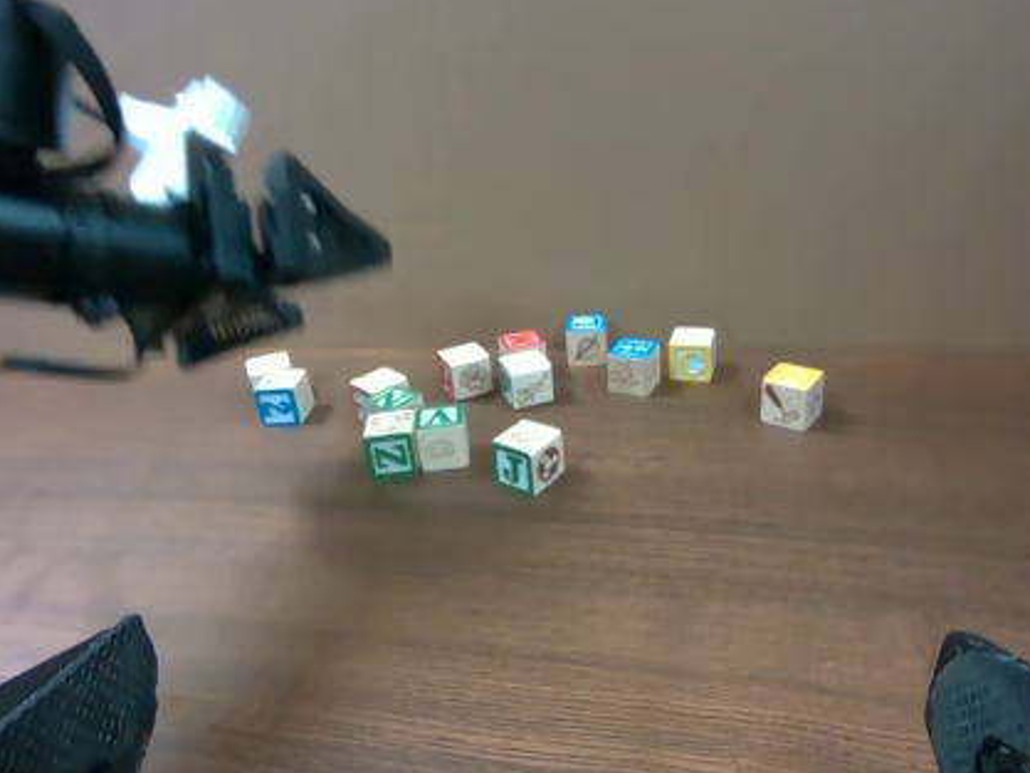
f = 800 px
The whitish wooden cube at x=527, y=450 less wide than 9 cm? (yes/no)

Yes.

